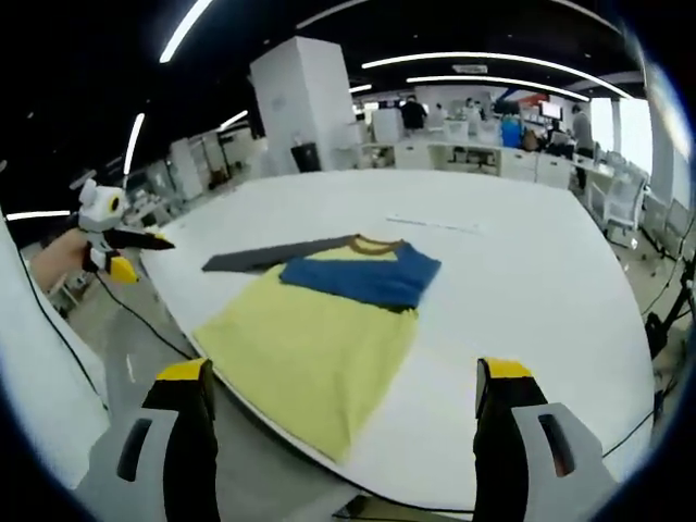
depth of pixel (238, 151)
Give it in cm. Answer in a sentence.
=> Pixel (238, 151) sits 546.0 cm from the camera.
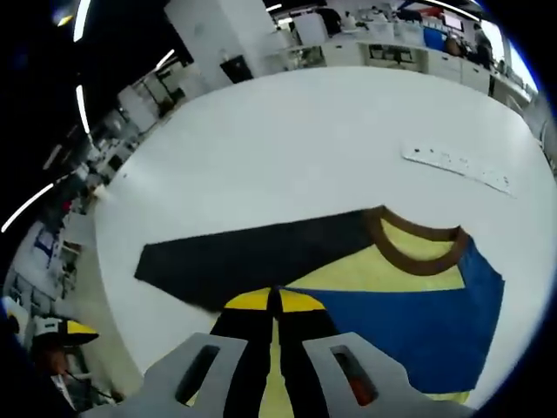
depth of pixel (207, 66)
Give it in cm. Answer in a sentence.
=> Pixel (207, 66) sits 212.1 cm from the camera.
